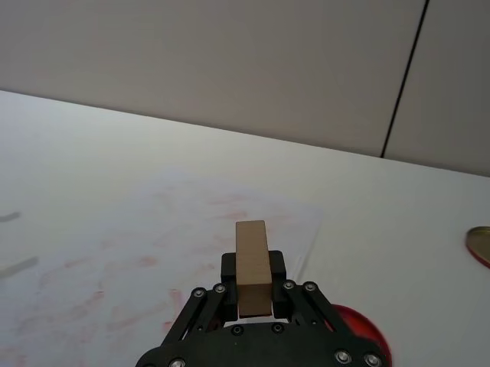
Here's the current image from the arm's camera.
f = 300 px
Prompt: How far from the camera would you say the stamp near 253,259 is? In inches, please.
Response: It's about 6.4 in away.

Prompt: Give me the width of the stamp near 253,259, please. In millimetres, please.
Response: Something like 18 mm.

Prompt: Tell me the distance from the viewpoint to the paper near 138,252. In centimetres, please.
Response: It's roughly 27.7 cm from the lens.

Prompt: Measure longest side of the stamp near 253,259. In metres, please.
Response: 0.051 m.

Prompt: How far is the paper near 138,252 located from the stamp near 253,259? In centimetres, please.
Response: I'd say 15.6 cm.

